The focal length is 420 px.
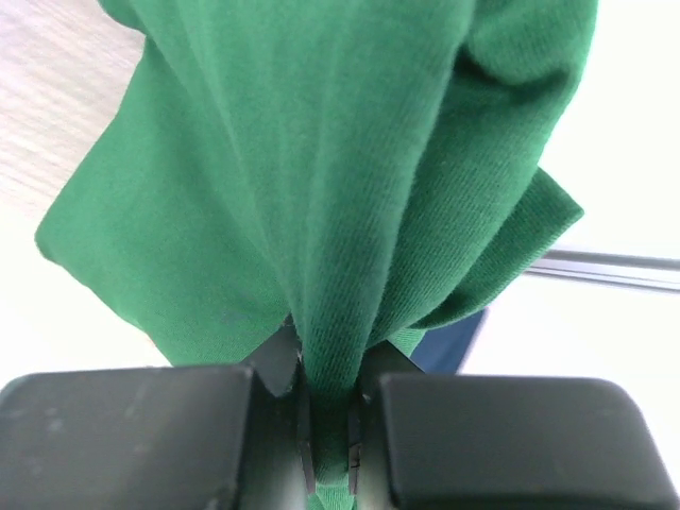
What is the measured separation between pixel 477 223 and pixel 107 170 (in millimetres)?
197

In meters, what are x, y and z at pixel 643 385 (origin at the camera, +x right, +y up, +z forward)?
(0.219, -0.095, 0.299)

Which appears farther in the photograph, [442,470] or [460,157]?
[460,157]

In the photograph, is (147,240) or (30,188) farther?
(30,188)

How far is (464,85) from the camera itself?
0.084m

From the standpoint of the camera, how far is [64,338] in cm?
27.6

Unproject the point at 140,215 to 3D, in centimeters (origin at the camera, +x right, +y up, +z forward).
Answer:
(-10.1, 2.0, 20.9)

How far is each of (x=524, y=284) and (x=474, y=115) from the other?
0.371m

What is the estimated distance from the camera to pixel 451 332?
0.383 metres

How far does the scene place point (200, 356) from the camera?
21.2 cm

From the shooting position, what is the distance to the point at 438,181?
0.088 metres

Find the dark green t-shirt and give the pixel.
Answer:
(319, 158)

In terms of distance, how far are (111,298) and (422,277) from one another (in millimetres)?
178

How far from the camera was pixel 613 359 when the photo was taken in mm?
320

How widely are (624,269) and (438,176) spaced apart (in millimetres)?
319

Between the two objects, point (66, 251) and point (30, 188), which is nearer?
point (66, 251)

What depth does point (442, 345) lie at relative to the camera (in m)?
0.376

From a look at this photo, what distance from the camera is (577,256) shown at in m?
0.364
